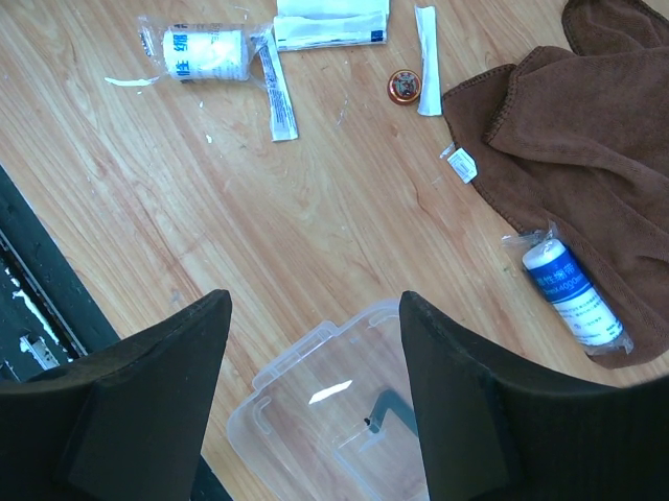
Q: distance camera the spot at (596, 99)
(Unit: cm) Leave out the unit.
A: 30.7
Q: Is the spot at (531, 289) out past 70 cm from the camera? Write 1 for yes and 0 for no.
A: 0
Q: Estimate how far from the lens the spot at (483, 318) is. (Unit: cm) Leave out the unit.
A: 32.6
Q: Depth reading at the spot at (341, 72)? (Unit: cm) Leave out the unit.
A: 31.2
Q: Give me the range from the camera to the spot at (81, 133). (Unit: cm) Leave out the unit.
A: 29.8
